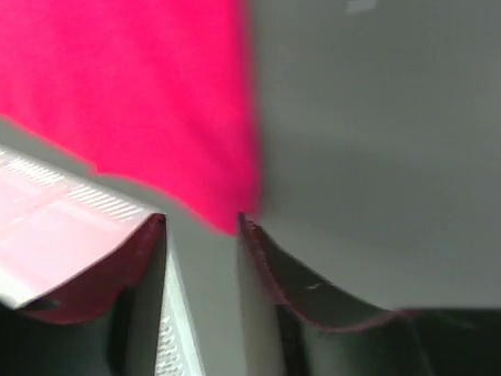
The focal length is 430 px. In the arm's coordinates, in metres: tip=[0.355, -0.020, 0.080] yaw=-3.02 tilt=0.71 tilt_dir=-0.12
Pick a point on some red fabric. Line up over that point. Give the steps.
Red fabric: pixel (82, 21)
Spot straight below the gripper: (288, 146)
Offset right in the image ~ -0.115 m
Offset up in the image ~ 0.029 m
Image right, in the arm's axes = (cos(yaw), sin(yaw)) = (cos(-3.02), sin(-3.02)) = (-0.993, -0.121)
Image up, in the arm's axes = (-sin(yaw), cos(yaw)) = (0.121, -0.993)
Move = offset right * image right + offset up * image up = -0.115 * (-0.993, -0.121) + 0.029 * (0.121, -0.993) = (0.118, -0.015) m
New position = tip + move = (0.355, -0.020) + (0.118, -0.015) = (0.473, -0.035) m
Distance to move = sqrt(0.118**2 + (-0.015)**2) = 0.119 m
Lined up already (within 0.02 m)? 0.119 >= 0.02, so no
